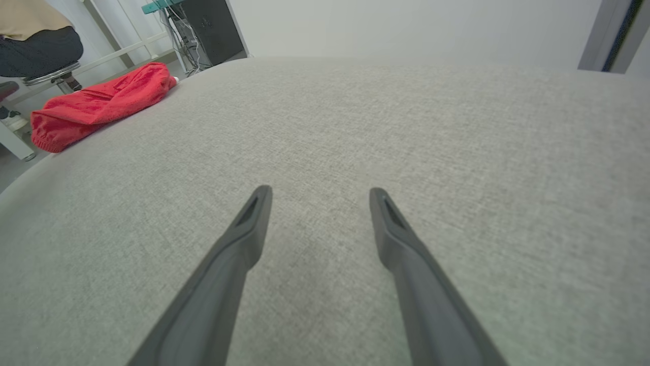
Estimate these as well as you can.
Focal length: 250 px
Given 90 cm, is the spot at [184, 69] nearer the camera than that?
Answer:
Nope
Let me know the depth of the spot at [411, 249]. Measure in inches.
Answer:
Looks like 2.9 in.
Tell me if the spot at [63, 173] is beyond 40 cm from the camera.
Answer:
Nope
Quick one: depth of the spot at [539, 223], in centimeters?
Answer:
About 10.4 cm.
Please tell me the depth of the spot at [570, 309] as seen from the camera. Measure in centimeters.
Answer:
Around 7.9 cm.
